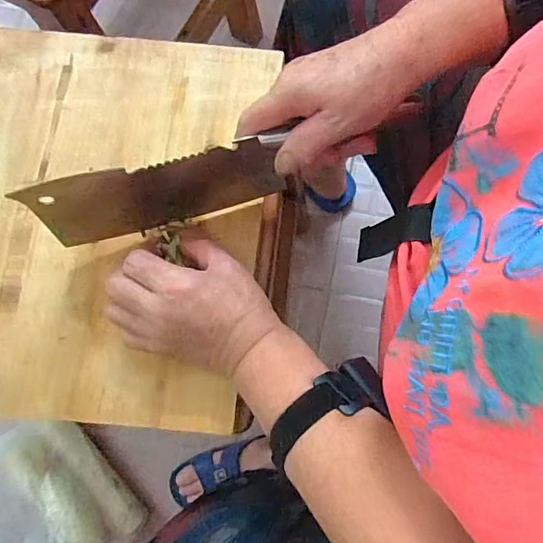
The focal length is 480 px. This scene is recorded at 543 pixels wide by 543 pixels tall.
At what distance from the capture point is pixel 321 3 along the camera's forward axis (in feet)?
1.438

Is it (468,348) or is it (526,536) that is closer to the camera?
(526,536)

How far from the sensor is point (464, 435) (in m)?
0.193

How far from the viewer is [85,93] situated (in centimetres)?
48.1

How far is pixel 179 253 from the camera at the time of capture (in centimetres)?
42.6

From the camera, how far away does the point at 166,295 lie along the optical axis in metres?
0.355

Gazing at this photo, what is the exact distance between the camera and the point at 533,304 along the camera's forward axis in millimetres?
166

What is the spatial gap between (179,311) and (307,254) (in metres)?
0.523

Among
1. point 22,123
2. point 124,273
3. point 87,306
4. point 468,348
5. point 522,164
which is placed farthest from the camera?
point 22,123

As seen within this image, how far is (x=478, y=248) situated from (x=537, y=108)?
0.226ft

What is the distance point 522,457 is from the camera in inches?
6.65

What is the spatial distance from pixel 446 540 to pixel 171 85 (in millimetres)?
431

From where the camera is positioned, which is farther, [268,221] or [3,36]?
[3,36]

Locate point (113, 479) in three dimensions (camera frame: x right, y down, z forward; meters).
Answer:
(-0.245, 0.328, 0.794)

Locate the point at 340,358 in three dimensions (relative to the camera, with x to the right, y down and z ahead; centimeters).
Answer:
(11.5, 14.2, 77.7)

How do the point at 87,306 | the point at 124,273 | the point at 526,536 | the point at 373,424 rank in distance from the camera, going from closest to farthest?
1. the point at 526,536
2. the point at 373,424
3. the point at 124,273
4. the point at 87,306

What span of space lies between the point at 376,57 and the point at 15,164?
342mm

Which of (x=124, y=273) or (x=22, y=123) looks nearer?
(x=124, y=273)

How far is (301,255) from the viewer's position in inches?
33.75

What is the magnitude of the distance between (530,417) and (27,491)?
73.1 cm

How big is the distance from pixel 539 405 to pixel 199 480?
0.681 metres

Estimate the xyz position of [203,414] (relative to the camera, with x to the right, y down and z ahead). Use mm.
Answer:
(-53, 116, 398)

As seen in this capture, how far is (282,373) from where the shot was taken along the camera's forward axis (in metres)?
0.324
